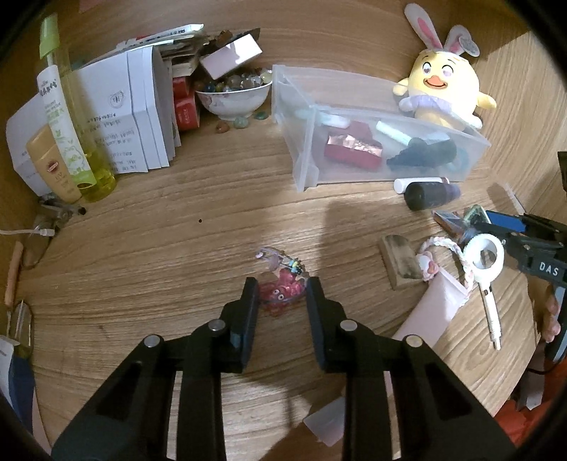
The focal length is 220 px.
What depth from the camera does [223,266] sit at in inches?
5.47

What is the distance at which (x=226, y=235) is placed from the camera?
0.506ft

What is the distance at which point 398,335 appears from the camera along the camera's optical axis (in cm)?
9.8

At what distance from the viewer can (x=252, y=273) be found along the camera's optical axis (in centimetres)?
13.7

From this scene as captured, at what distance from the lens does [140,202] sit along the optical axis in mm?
171

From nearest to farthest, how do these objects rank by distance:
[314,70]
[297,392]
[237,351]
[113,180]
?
[237,351], [297,392], [113,180], [314,70]

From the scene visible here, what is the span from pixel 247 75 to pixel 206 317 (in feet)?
0.931

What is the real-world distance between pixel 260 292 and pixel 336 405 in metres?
0.079

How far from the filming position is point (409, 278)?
12.6 cm

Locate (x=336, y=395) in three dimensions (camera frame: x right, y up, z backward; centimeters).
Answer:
(2.9, -9.2, -9.1)

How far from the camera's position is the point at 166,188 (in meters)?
0.183

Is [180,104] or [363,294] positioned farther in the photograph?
[180,104]

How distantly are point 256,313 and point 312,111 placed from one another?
12.3cm

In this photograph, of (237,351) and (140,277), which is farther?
(140,277)

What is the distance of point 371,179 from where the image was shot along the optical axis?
7.77 inches

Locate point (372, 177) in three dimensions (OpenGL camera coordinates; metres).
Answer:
(0.087, 0.050, -0.196)

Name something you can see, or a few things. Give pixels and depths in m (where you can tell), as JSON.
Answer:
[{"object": "green bottle", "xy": [67, 121]}, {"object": "yellow plush chick", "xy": [443, 92], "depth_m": 0.241}, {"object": "small red charm", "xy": [282, 293], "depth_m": 0.126}]

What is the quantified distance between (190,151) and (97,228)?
0.132 meters
